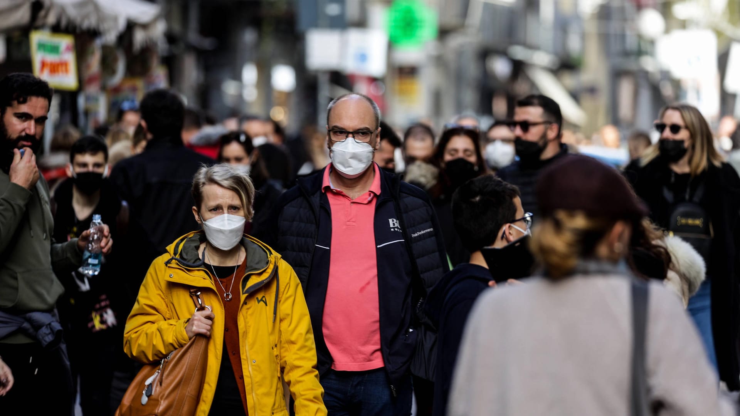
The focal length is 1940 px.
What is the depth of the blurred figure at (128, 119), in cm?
2084.4
